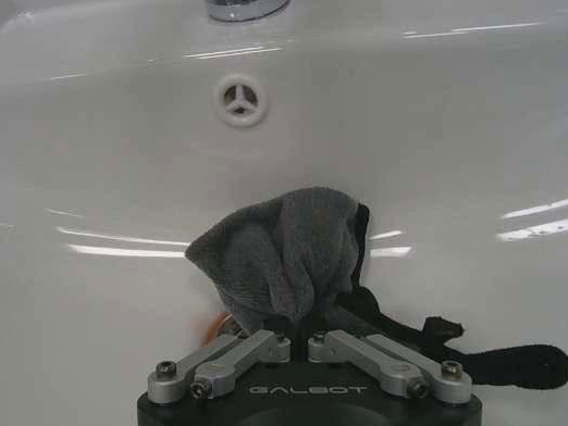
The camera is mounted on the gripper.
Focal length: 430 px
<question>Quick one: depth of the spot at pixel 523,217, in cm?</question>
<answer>I'd say 20.5 centimetres.</answer>
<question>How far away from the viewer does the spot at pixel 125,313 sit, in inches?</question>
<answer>That's 9.7 inches.</answer>
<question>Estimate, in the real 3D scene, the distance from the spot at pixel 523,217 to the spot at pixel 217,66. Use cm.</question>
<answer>Somewhere around 16.8 centimetres.</answer>
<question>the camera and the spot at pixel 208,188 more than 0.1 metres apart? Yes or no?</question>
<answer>yes</answer>
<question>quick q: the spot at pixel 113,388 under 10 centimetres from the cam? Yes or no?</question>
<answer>no</answer>
